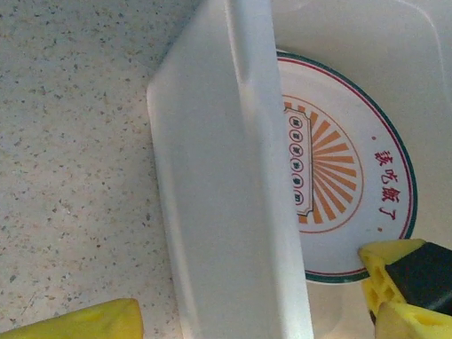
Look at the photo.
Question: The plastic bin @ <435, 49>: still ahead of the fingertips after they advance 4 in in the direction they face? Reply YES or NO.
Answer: YES

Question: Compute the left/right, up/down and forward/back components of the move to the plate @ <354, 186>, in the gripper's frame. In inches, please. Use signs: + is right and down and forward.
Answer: 2.7, 1.4, 6.2

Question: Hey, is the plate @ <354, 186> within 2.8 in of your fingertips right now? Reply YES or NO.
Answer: NO

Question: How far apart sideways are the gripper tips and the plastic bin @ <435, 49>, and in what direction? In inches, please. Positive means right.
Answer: 5.3

